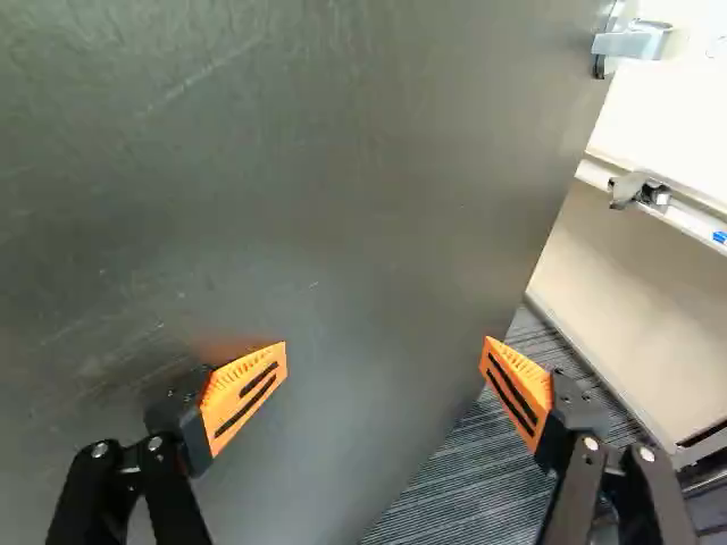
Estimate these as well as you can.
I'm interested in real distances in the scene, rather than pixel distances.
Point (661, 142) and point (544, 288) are 69.3cm apart.
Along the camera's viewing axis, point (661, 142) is 63.2cm out.
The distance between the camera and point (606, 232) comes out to 91.3cm.
